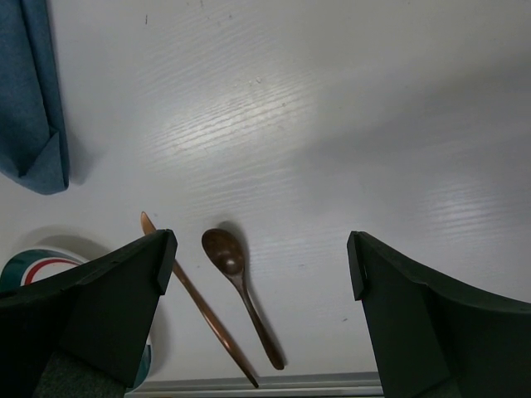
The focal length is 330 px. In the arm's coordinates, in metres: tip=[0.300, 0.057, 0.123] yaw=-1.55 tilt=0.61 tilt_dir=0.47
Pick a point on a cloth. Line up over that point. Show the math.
Cloth: at (34, 149)
Going straight down, the gripper lands at: (307, 177)
Gap right in the image ~ -0.231 m
Gap up in the image ~ 0.015 m
Image right, in the arm's axes = (cos(yaw), sin(yaw)) = (cos(-1.55), sin(-1.55)) = (0.021, -1.000)
Image up, in the arm's axes = (-sin(yaw), cos(yaw)) = (1.000, 0.021)
Move = gap right * image right + gap up * image up = -0.231 * (0.021, -1.000) + 0.015 * (1.000, 0.021) = (0.010, 0.231) m
Target = tip + move = (0.300, 0.057) + (0.010, 0.231) = (0.310, 0.288) m
Length of the move = sqrt(0.010**2 + 0.231**2) = 0.231 m
Already lined up (within 0.02 m)? 0.231 >= 0.02, so no
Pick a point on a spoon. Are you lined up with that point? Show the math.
Spoon: at (224, 249)
Going straight down, the gripper lands at: (307, 177)
Gap right in the image ~ -0.065 m
Gap up in the image ~ -0.064 m
Image right, in the arm's axes = (cos(yaw), sin(yaw)) = (cos(-1.55), sin(-1.55)) = (0.021, -1.000)
Image up, in the arm's axes = (-sin(yaw), cos(yaw)) = (1.000, 0.021)
Move = gap right * image right + gap up * image up = -0.065 * (0.021, -1.000) + (-0.064) * (1.000, 0.021) = (-0.065, 0.064) m
Target = tip + move = (0.300, 0.057) + (-0.065, 0.064) = (0.235, 0.121) m
Length of the move = sqrt((-0.065)**2 + 0.064**2) = 0.091 m
Lined up (within 0.02 m)? 0.091 >= 0.02, so no
